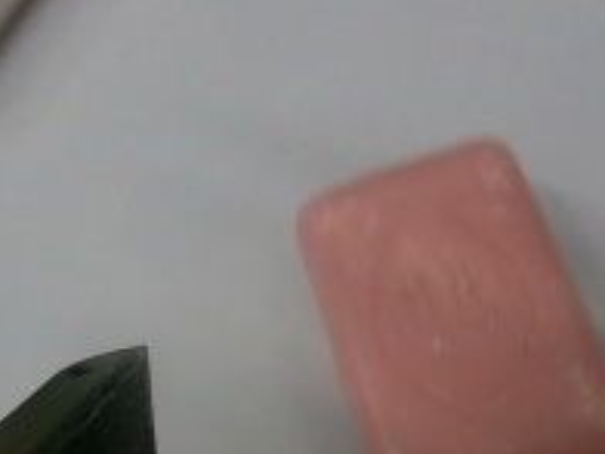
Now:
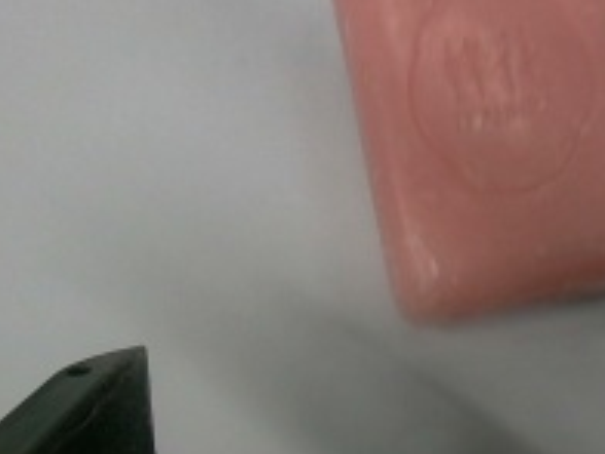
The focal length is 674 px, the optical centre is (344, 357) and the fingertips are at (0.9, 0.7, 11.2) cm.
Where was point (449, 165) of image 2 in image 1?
[417, 384]
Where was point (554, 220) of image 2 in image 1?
[518, 424]
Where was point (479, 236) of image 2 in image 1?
[453, 446]
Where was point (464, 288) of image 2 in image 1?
out of view
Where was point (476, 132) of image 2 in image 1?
[437, 354]
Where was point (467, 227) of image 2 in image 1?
[440, 438]
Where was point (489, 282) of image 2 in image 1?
out of view
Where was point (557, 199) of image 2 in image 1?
[517, 405]
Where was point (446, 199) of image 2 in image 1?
[418, 415]
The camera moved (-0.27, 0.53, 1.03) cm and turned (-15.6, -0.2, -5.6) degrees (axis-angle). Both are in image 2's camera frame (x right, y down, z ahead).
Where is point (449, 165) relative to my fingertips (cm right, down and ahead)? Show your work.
Same point in image 1: (417, 384)
Lens distortion: small
With the camera's turn undone = (417, 384) rotated by (15.6, 0.2, 5.6) degrees = (427, 205)
Shift in y = 205 - 165 = 40 px
Pixels from centre = 205 - 357 = -152 px
Depth = (focal length × move down - pixels from centre × move ahead) / shift = (674 × 0.53 - (-152) × 1.03) / 40 = (357.22 - (-156.56)) / 40 = 513.78 / 40 = 12.8 cm
Right of the camera = (x - centre x) × depth / focal length = (449 - 344) × 12.8 / 674 = 2.0 cm
Down from the camera = (y - centre y) × depth / focal length = (165 - 357) × 12.8 / 674 = -3.6 cm
From the fingertips = (right, down, depth) - fingertips = (2.0, -3.6, 12.8) - (0.9, 0.7, 11.2) = (1.1, -4.3, 1.6) cm
Is that point where the fingertips would close? no
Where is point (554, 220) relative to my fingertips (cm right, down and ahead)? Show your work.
Same point in image 1: (518, 424)
Lens distortion: small
With the camera's turn undone = (518, 424) rotated by (15.6, 0.2, 5.6) degrees = (523, 256)
Shift in y = 256 - 220 = 36 px
Pixels from centre = 256 - 357 = -101 px
Depth = (focal length × move down - pixels from centre × move ahead) / shift = (674 × 0.53 - (-101) × 1.03) / 36 = (357.22 - (-104.03)) / 36 = 461.25 / 36 = 12.8 cm
Right of the camera = (x - centre x) × depth / focal length = (554 - 344) × 12.8 / 674 = 4.0 cm
Down from the camera = (y - centre y) × depth / focal length = (220 - 357) × 12.8 / 674 = -2.6 cm
From the fingertips = (right, down, depth) - fingertips = (4.0, -2.6, 12.8) - (0.9, 0.7, 11.2) = (3.1, -3.3, 1.6) cm
Is that point where the fingertips would close? no
